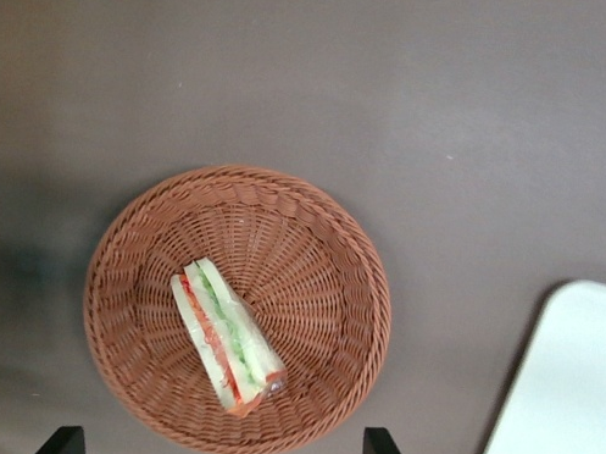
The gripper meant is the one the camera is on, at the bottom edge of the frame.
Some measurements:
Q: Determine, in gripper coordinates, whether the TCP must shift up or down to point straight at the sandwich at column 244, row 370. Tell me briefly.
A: It's down.
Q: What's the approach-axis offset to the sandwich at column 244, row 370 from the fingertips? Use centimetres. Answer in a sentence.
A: The forward offset of the sandwich at column 244, row 370 from the gripper's fingertips along the tool axis is 22.9 centimetres.
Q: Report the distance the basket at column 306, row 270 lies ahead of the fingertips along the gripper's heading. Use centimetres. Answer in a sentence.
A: Depth-wise, along the approach, the basket at column 306, row 270 lies in front of the fingers by 31.9 centimetres.
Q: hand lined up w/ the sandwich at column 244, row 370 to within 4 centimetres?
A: No.
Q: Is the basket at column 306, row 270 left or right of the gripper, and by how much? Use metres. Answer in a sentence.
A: To line the gripper up with the basket at column 306, row 270, it needs to move 0.058 metres right.
